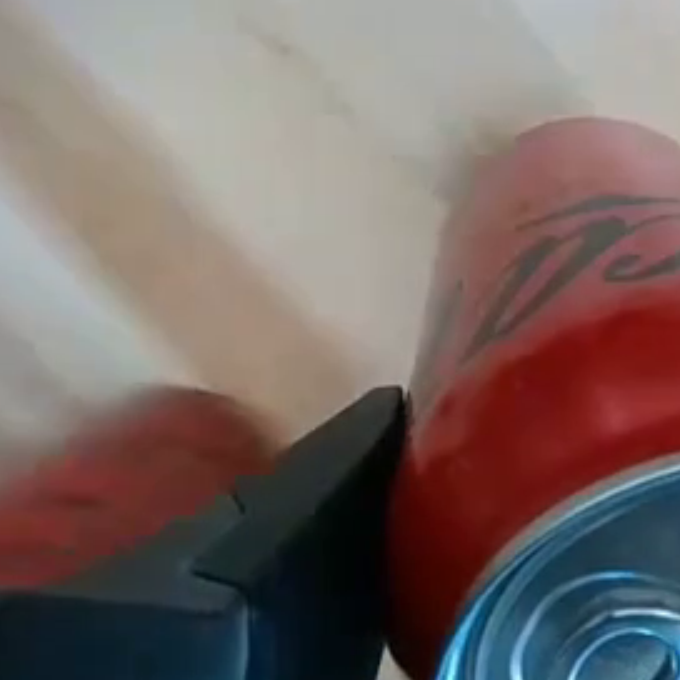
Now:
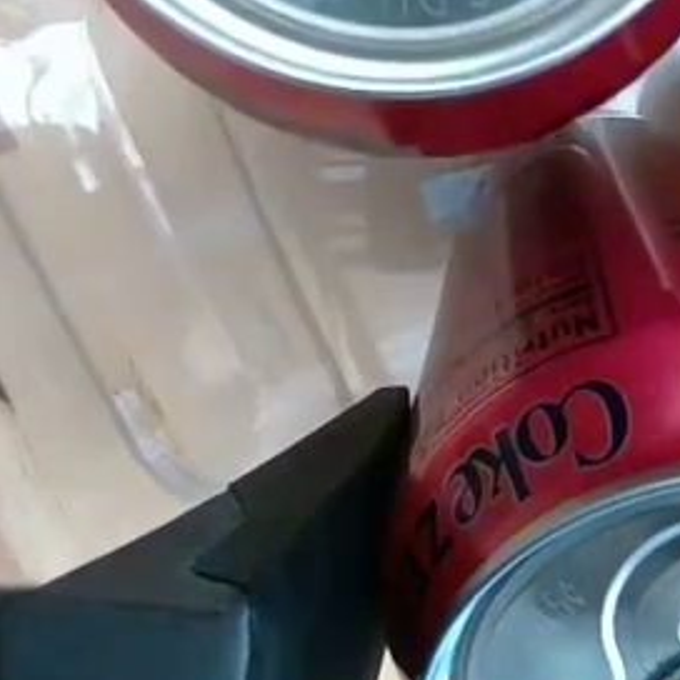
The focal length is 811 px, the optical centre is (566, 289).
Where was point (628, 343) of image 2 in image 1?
moved
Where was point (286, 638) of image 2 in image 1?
on the gripper
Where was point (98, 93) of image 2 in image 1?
out of view
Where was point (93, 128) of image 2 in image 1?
out of view
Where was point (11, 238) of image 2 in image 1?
out of view
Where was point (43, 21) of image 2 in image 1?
out of view
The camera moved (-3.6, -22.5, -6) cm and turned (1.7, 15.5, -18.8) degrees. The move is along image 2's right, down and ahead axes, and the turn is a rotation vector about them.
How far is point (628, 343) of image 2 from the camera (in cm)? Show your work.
Same point in image 1: it moved, so can't triangulate
Depth by eye ≈ 7.5 cm
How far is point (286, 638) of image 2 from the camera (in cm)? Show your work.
Same point in image 1: it moves with the camera, so can't triangulate
Depth by eye ≈ 6.7 cm
